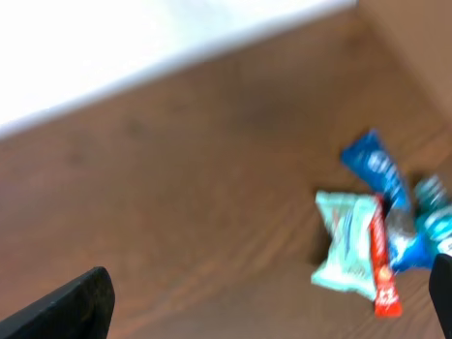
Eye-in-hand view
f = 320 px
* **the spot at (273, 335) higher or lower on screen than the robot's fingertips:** Lower.
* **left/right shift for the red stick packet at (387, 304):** 16.1 cm right.
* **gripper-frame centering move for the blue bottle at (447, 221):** 24.3 cm right, 15.9 cm down.
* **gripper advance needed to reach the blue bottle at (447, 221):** 28.0 cm.
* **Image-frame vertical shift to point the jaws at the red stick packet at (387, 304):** Down.
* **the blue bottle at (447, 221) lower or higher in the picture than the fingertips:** Higher.
